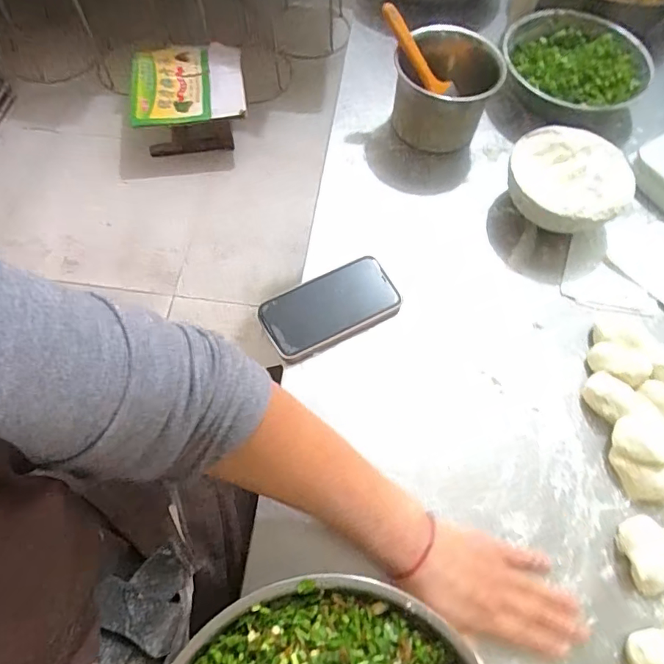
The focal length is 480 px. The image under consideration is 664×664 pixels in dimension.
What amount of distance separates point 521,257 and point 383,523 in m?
0.371

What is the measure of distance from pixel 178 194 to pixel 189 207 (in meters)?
0.057

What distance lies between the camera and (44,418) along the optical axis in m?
0.201

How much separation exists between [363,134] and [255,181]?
3.566 feet

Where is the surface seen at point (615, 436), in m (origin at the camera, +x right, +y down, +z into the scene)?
(0.275, 0.102, 0.463)

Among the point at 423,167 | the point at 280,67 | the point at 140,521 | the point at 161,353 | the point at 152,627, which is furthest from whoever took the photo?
the point at 280,67

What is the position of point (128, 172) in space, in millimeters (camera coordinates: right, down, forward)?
(-678, -533, 1592)

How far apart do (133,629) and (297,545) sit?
214 mm

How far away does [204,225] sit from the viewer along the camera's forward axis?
5.528 ft

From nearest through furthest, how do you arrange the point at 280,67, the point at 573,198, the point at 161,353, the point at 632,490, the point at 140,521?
1. the point at 161,353
2. the point at 140,521
3. the point at 632,490
4. the point at 573,198
5. the point at 280,67

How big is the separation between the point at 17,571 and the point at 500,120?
2.388 ft

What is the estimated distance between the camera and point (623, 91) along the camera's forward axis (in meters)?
0.636

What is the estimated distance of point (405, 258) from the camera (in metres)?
0.573

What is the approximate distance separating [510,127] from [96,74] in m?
1.665

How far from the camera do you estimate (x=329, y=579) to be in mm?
346

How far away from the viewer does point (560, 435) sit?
1.582 ft

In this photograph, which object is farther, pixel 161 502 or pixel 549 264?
pixel 549 264

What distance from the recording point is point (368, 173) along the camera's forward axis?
63.6cm

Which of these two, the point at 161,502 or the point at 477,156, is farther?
the point at 477,156

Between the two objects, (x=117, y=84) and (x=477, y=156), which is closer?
(x=477, y=156)

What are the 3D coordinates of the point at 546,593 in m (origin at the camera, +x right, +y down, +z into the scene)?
(0.183, 0.223, 0.407)

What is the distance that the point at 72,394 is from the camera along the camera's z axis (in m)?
0.212

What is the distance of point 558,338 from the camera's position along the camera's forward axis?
0.528 meters
